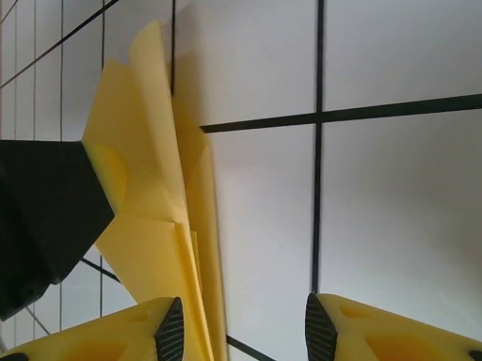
**Suppose you drive the end effector forward by 7.5 inches. Would you still come up short of the slim yellow paper plane near [152, 164]?
(A) No (B) Yes**
(A) No

**Is the slim yellow paper plane near [152, 164] on the left or right of the gripper as seen in the photo?
(A) left (B) right**
(A) left

